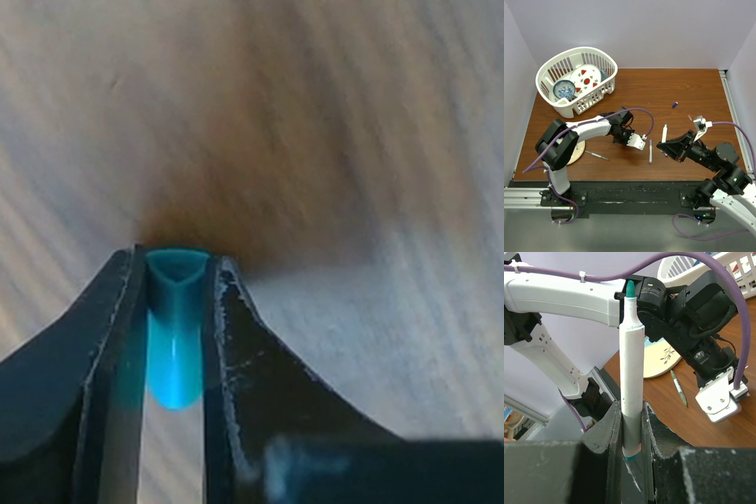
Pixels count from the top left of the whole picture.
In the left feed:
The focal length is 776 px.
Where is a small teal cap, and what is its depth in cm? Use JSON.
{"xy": [175, 346], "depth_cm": 13.7}
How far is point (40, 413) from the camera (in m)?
0.076
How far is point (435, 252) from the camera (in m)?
0.141
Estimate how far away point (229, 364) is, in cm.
9.0
